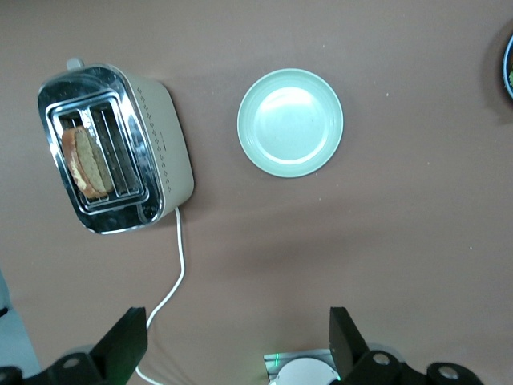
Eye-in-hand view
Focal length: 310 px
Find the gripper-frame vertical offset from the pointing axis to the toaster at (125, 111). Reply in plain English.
The gripper's vertical error to the toaster at (125, 111), expressed in its own frame, is 15.8 centimetres up.
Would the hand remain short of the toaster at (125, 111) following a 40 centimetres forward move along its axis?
no
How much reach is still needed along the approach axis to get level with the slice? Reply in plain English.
Something like 28.3 centimetres.
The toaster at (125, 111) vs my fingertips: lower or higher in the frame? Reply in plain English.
The toaster at (125, 111) is higher in the frame.
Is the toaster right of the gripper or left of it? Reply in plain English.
Going by the photo, left.
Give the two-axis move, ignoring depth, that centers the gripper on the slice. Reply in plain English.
Go 23.3 centimetres to the left and 7.6 centimetres up.
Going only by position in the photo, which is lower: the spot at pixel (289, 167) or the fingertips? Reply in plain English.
The fingertips are lower in the photo.
